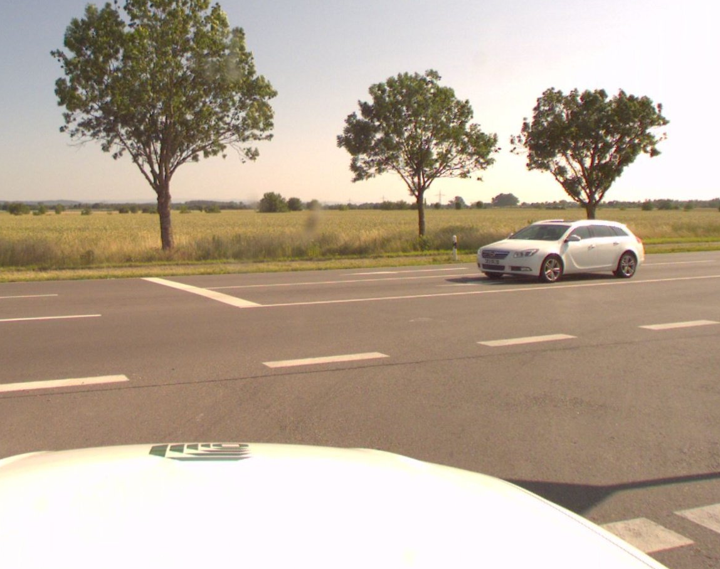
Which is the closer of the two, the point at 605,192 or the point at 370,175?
the point at 370,175

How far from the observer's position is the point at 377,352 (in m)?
7.46

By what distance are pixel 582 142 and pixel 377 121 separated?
46.1 ft

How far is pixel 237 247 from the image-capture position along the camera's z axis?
28892 millimetres

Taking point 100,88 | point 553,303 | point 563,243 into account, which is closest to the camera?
point 553,303

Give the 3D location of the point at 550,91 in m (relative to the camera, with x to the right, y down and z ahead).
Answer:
(11.04, -11.82, 40.78)

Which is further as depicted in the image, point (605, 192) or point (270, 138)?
point (605, 192)

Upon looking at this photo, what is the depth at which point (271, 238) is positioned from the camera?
3360 centimetres

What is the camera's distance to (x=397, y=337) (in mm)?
8483

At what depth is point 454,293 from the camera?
44.2 feet

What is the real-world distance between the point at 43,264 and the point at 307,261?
11.0 m

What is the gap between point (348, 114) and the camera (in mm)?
33507

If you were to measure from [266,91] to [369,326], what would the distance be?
20.9m

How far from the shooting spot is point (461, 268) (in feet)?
69.7

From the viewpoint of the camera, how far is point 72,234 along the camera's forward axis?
3086 centimetres

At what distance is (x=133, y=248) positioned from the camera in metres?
25.7

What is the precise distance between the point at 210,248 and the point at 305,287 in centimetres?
1445

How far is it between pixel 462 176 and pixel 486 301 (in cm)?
2500

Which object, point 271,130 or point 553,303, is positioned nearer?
point 553,303

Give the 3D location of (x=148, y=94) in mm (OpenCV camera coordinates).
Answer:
(-8211, -7330, 22198)

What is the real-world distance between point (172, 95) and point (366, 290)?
1473cm

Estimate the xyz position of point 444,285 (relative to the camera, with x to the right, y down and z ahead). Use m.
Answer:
(1.75, -0.01, 15.13)

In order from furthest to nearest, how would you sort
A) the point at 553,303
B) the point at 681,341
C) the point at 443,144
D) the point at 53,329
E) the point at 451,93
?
the point at 443,144 → the point at 451,93 → the point at 553,303 → the point at 681,341 → the point at 53,329
